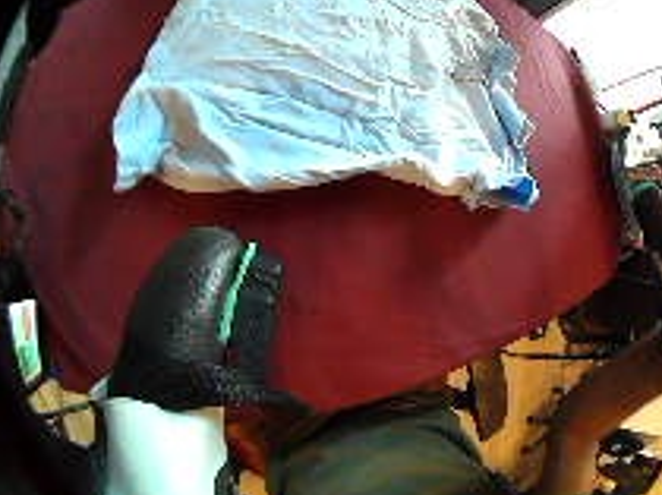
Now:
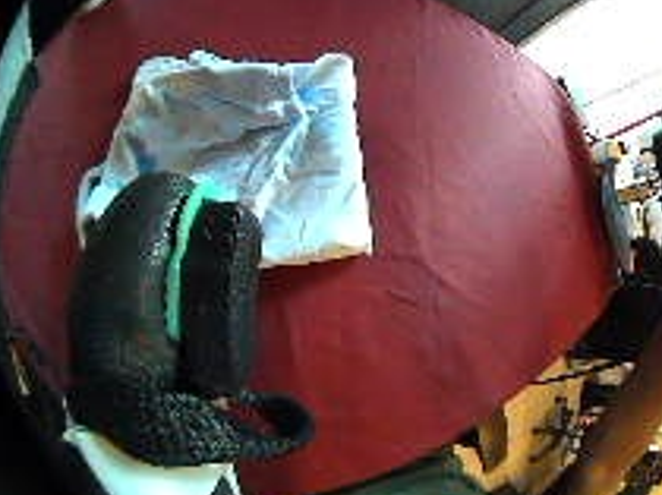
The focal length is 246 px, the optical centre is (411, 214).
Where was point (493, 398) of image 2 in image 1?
[500, 332]
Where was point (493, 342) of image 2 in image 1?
[501, 261]
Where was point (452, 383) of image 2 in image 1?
[456, 296]
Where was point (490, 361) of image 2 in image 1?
[497, 282]
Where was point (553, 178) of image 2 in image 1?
[560, 123]
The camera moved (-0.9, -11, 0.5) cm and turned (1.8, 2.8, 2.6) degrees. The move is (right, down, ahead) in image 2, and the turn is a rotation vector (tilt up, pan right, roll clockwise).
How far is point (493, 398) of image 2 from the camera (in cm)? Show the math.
In image 1: (500, 332)
Lens distortion: too large to triangulate
Depth by eye ~ 28.7 cm
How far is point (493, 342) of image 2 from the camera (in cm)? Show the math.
In image 1: (501, 261)
Lens distortion: too large to triangulate
Depth by eye ~ 29.9 cm
